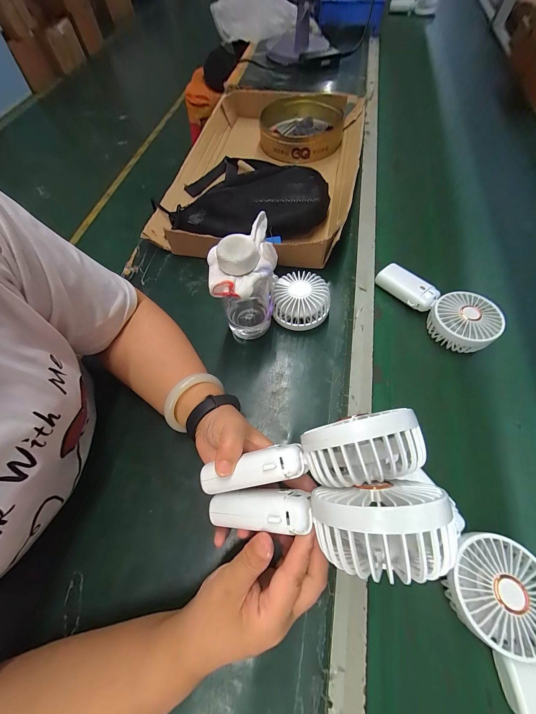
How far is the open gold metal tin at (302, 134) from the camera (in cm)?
60.6
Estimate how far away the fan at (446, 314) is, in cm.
40.2
